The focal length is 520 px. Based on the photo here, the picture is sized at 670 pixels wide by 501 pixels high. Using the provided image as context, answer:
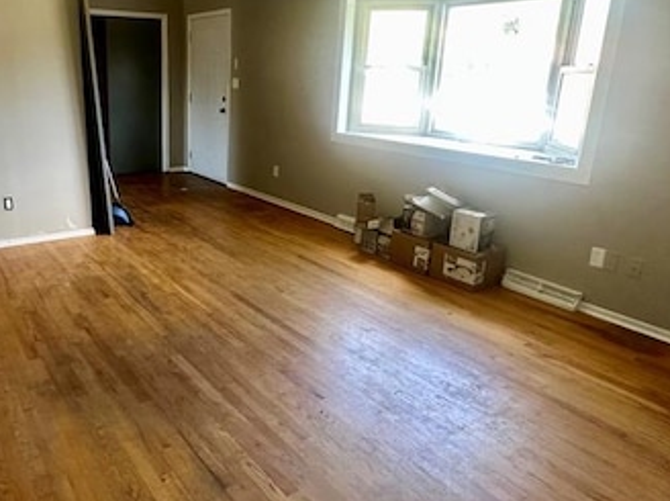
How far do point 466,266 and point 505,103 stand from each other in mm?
1288

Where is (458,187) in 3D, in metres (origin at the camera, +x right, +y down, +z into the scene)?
(0.84, -0.49, 4.12)

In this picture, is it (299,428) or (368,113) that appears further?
(368,113)

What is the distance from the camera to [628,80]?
3226 millimetres

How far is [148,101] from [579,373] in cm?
547

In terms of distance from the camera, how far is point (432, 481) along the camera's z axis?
6.76 feet

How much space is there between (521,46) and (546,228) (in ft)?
4.35

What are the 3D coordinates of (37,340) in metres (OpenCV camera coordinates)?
(-1.57, 0.48, 2.52)

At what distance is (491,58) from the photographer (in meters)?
4.17

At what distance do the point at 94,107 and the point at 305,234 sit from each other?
2088 mm

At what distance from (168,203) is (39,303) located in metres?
2.49

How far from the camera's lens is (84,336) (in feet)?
8.62

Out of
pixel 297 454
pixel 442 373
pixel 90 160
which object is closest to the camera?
pixel 297 454

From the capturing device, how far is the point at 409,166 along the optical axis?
4363 mm

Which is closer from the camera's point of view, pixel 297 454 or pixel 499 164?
pixel 297 454

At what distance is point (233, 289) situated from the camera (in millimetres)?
3399

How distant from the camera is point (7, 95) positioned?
3.34m

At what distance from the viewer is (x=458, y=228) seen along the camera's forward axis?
12.7 ft

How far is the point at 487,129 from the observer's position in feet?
14.1

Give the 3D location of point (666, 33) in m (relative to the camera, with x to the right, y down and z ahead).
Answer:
(1.64, -1.14, 3.06)

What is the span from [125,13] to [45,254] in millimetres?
3652

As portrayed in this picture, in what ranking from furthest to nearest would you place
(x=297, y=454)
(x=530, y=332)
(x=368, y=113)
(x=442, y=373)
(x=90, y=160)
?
(x=368, y=113)
(x=90, y=160)
(x=530, y=332)
(x=442, y=373)
(x=297, y=454)

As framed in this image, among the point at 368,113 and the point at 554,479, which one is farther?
the point at 368,113
